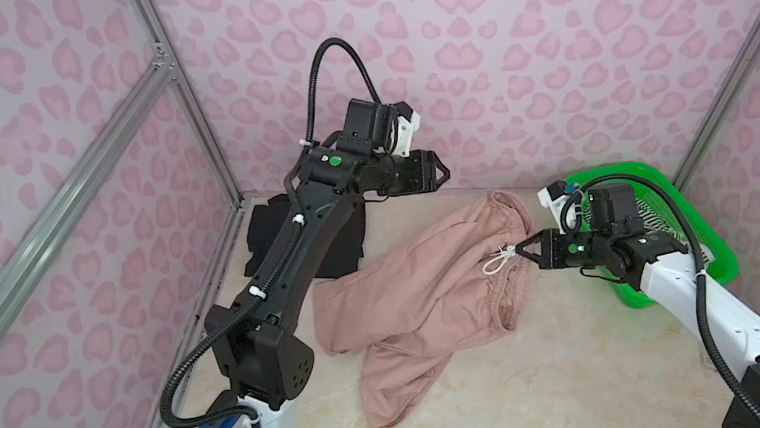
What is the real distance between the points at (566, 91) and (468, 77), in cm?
22.6
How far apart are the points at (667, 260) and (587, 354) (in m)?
0.407
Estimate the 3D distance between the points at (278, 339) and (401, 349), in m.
0.477
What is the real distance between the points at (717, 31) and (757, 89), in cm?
15.3
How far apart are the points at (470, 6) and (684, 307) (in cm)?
68.0
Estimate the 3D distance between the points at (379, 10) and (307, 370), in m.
0.700
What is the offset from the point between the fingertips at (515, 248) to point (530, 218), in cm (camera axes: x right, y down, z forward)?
2.8, -5.5, 0.3
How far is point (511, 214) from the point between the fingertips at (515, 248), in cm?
7.4
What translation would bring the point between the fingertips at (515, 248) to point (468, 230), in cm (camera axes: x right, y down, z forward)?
-8.2, -3.4, 5.8
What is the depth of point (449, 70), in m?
1.007
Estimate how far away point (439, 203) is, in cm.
121.3
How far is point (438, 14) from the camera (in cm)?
91.9
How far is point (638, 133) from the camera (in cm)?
113.4
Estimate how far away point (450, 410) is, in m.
0.870
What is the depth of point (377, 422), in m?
0.821
